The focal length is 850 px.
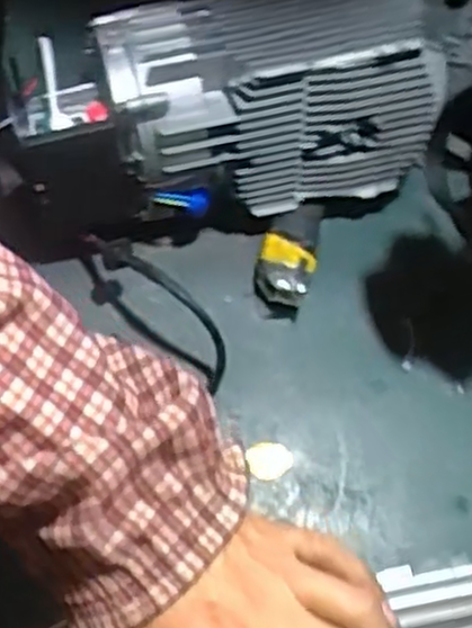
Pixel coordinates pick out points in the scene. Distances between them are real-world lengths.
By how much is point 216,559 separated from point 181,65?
0.331 meters

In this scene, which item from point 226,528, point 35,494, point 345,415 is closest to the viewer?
point 35,494

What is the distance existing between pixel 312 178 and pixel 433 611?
1.094ft

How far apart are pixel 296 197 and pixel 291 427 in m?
0.164

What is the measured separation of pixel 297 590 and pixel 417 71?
0.361 m

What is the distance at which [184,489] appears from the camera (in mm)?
323

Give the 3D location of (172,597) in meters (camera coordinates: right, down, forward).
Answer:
(-0.023, 0.106, 0.311)

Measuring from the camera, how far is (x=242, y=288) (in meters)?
0.622

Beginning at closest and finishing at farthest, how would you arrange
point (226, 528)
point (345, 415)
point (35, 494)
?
point (35, 494) → point (226, 528) → point (345, 415)

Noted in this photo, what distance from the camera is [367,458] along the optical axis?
0.574 metres

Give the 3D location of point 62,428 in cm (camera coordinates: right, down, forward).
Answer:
(-6.1, 4.1, 29.4)

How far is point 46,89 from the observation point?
1.934 ft

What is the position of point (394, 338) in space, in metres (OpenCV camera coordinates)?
(0.108, 0.018, 0.614)

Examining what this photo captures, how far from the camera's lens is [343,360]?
608 mm

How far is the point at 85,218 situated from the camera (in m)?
0.589

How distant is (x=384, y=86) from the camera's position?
0.569 meters

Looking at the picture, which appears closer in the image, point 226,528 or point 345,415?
point 226,528

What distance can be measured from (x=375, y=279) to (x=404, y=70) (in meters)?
0.143

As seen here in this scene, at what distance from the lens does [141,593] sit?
1.015 feet

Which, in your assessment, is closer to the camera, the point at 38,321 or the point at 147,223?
the point at 38,321

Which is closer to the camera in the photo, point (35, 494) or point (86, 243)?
point (35, 494)

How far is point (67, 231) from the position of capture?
59.3 centimetres

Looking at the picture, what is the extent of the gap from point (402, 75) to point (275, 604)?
1.189 feet
